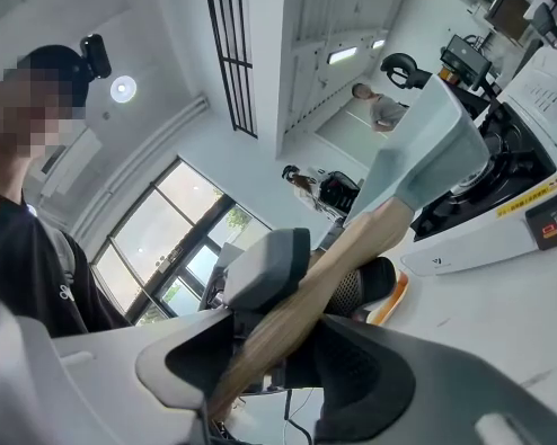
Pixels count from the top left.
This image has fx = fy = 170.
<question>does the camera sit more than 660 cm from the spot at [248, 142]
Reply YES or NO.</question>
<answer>NO.</answer>
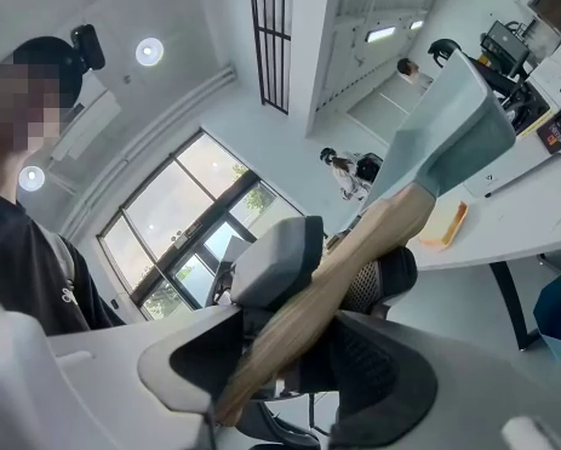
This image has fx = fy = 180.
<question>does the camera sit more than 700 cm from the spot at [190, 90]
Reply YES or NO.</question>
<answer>NO.</answer>
